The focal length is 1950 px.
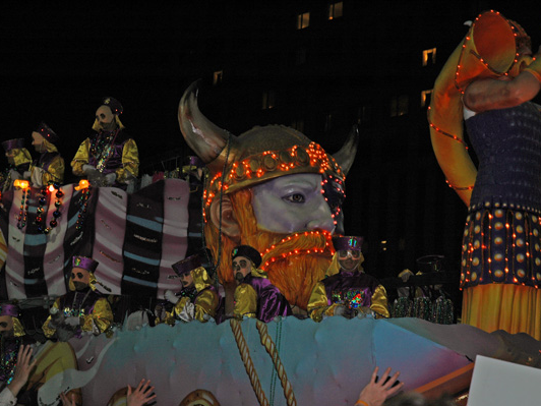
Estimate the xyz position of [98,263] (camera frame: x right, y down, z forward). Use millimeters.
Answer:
(-1450, 505, 16388)

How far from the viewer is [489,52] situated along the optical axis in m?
10.7

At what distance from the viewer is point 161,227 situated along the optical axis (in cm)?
1714

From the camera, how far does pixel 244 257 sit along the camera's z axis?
12.7 m

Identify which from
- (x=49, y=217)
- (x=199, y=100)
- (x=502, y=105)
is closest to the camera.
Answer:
(x=502, y=105)

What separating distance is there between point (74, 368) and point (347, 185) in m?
21.6

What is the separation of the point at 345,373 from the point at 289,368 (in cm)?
65

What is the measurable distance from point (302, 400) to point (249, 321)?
918mm

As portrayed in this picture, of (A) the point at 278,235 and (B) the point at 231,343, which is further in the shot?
(A) the point at 278,235

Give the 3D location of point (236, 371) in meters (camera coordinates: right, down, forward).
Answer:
(-0.18, 0.88, 10.20)

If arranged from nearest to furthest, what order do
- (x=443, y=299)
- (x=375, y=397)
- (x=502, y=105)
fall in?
(x=375, y=397) < (x=502, y=105) < (x=443, y=299)

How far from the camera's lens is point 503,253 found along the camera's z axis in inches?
387

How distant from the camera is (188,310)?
13.4 meters

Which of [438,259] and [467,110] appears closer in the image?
[467,110]

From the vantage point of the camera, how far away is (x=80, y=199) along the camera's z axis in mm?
17137

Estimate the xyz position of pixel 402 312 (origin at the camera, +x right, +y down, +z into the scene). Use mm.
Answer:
(886, 739, 13103)

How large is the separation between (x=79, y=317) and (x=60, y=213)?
320 centimetres

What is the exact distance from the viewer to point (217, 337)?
10609mm

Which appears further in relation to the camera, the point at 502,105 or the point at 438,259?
the point at 438,259

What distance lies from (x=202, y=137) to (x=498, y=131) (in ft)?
13.9

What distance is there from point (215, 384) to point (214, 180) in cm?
437

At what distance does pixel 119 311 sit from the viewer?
16.8 meters

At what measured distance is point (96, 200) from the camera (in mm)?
16778
